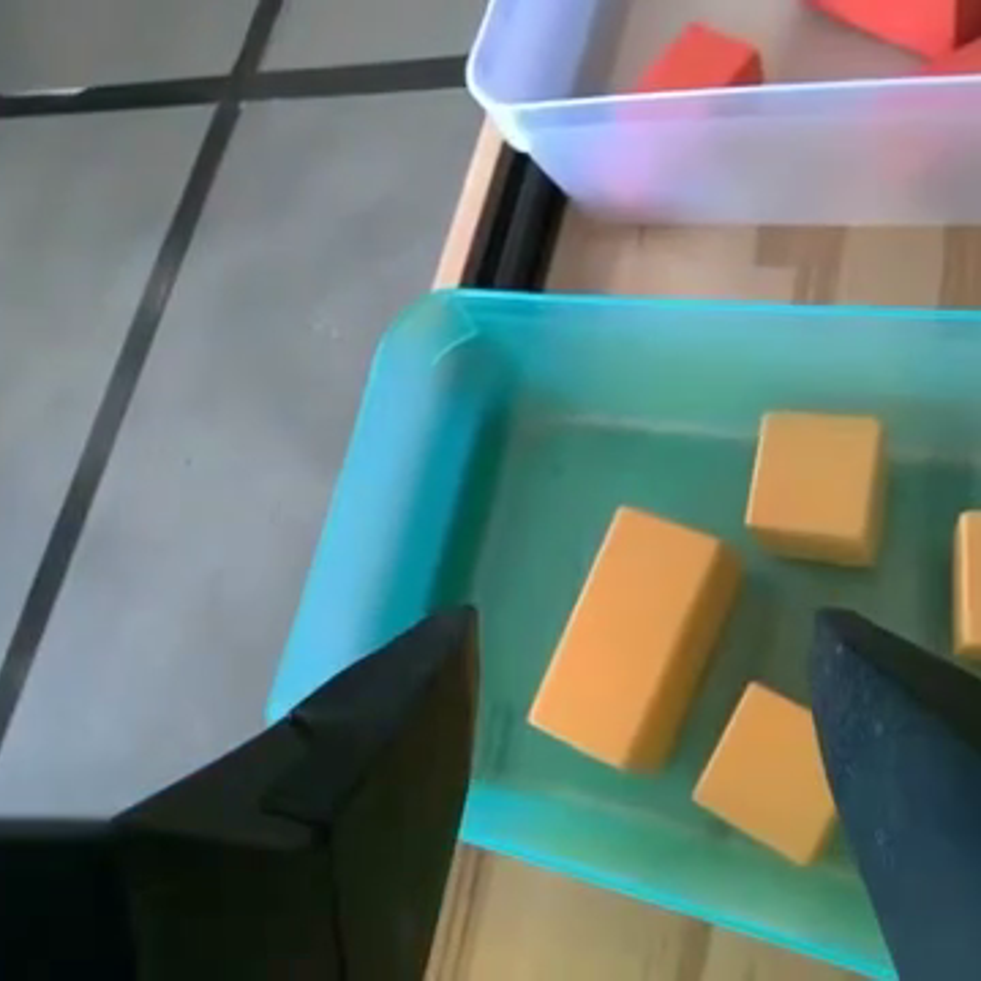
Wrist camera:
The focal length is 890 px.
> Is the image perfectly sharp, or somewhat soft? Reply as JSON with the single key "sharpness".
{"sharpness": "somewhat soft"}
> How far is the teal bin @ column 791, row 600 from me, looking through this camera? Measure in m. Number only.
0.234
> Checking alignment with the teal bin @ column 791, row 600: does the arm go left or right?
right
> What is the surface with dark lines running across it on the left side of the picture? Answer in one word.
Floor
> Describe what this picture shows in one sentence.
A gripper with two dark fingers is over a teal tray of orange blocks on a wooden surface, with a clear container of red blocks behind it and a grey tiled floor to the left.
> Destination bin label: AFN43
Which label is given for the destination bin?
AFN43
